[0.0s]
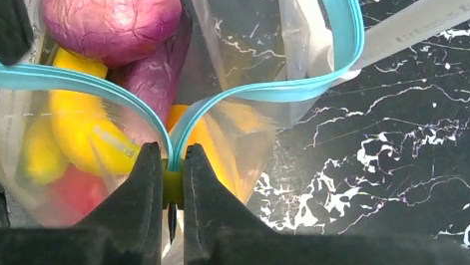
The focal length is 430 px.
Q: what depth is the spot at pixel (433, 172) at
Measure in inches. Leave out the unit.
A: 17.7
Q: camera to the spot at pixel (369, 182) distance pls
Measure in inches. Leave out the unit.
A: 16.7
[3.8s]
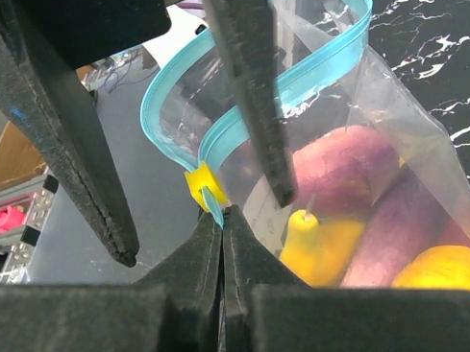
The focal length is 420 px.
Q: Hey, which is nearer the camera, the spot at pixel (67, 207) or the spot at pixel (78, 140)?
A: spot at pixel (78, 140)
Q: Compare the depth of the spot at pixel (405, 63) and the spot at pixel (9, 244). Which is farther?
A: spot at pixel (9, 244)
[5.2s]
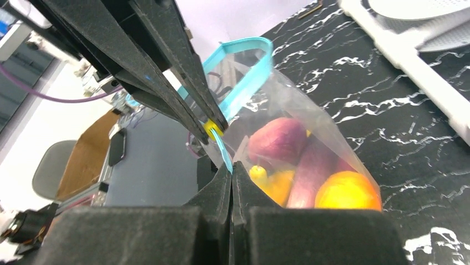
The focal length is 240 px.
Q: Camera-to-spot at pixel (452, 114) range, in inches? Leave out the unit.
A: 11.0
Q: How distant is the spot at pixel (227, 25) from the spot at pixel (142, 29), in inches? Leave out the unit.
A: 23.5
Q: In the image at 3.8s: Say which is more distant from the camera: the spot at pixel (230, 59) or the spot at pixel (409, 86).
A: spot at pixel (409, 86)
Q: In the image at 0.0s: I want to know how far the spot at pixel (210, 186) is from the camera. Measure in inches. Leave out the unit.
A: 4.1
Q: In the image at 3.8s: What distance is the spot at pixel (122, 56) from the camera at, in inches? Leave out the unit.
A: 36.4
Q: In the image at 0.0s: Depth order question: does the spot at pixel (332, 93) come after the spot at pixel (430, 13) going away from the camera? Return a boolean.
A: True
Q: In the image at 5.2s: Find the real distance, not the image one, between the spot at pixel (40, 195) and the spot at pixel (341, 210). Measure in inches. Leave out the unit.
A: 57.4
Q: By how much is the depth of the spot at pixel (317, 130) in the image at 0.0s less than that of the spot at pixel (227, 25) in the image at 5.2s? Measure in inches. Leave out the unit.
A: 10.4
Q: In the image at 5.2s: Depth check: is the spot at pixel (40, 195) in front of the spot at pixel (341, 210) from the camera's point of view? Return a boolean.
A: False
